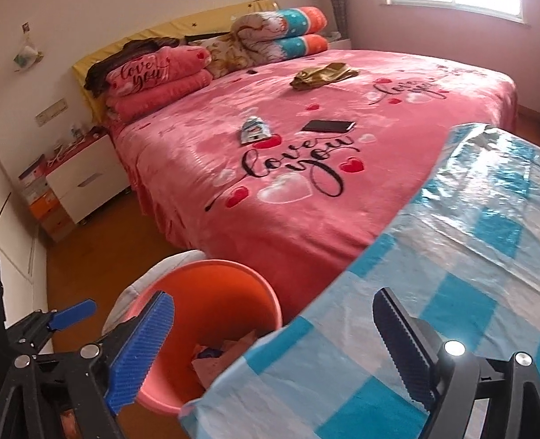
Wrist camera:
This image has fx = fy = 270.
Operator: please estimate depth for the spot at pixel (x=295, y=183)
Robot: 0.514 m
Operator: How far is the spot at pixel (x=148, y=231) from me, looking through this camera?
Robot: 1.343 m
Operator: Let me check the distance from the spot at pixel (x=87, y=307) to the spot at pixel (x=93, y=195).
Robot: 1.653 m
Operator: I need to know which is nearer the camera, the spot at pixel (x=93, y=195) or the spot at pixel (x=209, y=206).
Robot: The spot at pixel (x=209, y=206)
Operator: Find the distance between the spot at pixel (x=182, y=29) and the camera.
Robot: 1.706 m
